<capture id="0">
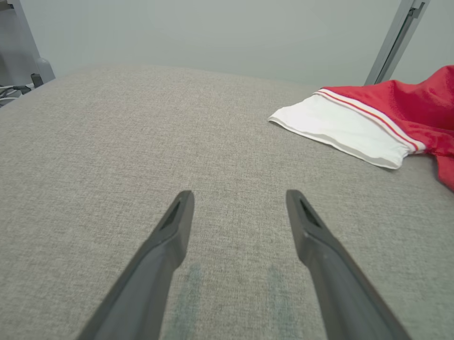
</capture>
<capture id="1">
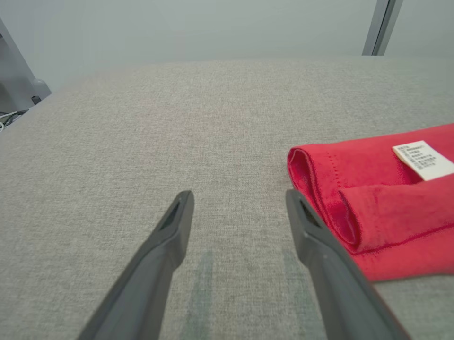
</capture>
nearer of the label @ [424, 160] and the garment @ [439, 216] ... The garment.
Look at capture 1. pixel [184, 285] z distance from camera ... 12.4 cm.
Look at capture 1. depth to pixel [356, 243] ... 11.0 cm.
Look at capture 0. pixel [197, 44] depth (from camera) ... 64.4 cm.
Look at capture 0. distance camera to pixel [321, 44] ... 60.0 cm.
